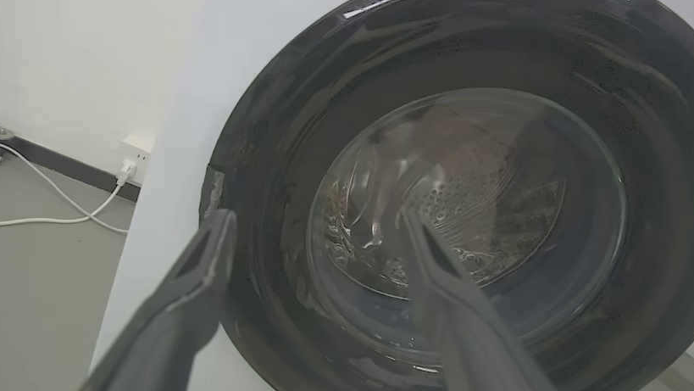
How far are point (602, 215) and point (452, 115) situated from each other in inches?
6.79

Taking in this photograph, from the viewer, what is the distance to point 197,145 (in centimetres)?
36.9

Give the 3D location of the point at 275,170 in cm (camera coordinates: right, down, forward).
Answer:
(-6.0, -2.1, 35.2)

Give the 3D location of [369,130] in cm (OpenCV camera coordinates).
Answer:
(2.0, -5.8, 37.0)

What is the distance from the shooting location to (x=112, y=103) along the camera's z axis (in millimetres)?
965

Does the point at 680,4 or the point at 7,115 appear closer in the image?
the point at 680,4

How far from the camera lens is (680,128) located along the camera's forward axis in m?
0.330

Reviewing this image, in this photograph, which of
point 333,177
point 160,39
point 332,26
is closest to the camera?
point 332,26

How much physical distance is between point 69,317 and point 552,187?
785 millimetres

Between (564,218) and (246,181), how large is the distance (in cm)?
32.7

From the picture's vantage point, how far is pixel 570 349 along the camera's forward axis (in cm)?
44.0

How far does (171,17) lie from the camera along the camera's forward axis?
86.5 cm

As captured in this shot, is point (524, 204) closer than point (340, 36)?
No

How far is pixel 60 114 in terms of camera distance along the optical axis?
3.210 ft

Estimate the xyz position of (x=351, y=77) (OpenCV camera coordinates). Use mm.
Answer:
(3, -92, 325)

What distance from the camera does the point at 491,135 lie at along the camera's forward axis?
1.348 feet

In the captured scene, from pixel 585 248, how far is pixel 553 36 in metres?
0.226

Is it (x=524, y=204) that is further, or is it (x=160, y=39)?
(x=160, y=39)

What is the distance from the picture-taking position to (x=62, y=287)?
752mm

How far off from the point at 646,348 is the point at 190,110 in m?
0.489

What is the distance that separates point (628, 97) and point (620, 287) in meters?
0.190

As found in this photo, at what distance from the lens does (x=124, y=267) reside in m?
0.429

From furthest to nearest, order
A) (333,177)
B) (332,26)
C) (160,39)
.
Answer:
(160,39)
(333,177)
(332,26)
